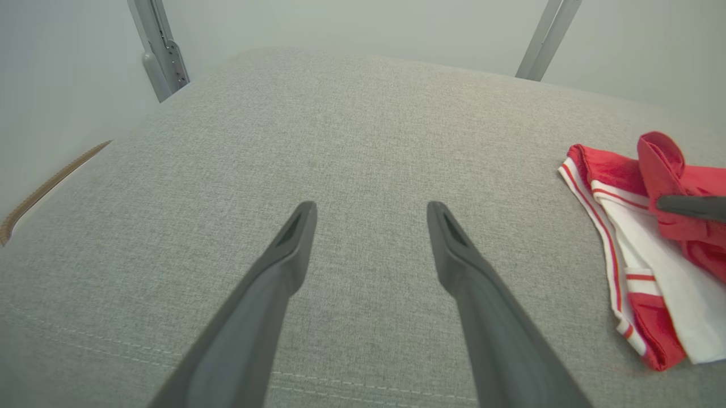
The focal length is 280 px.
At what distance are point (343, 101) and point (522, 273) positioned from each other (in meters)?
0.245

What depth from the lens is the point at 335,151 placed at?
250mm

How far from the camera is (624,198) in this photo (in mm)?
219

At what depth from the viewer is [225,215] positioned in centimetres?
20.0

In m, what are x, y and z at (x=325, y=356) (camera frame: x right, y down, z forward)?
(-0.021, 0.092, 0.156)

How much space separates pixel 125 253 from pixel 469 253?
0.214 m

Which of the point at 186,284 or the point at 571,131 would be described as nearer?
the point at 186,284

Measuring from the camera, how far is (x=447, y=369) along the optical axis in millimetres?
159

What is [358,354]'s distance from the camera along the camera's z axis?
0.518ft

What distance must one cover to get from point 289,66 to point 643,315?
44.3 cm

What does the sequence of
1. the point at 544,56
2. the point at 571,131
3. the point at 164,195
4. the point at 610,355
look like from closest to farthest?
1. the point at 610,355
2. the point at 164,195
3. the point at 571,131
4. the point at 544,56

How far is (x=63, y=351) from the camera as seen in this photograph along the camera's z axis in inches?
5.84

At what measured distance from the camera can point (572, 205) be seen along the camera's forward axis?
230mm

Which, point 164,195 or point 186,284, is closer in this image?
point 186,284

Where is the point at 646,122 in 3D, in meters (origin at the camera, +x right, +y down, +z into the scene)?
(0.392, -0.103, 0.363)

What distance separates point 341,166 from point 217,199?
10.1 centimetres

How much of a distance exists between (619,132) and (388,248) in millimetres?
344

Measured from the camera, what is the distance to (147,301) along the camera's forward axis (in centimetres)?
16.3

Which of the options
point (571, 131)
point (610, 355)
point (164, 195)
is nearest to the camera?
point (610, 355)

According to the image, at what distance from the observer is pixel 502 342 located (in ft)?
0.202

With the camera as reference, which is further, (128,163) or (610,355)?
(128,163)

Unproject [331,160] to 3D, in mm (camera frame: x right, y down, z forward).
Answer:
(-27, -31, 242)

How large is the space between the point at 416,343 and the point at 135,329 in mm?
165
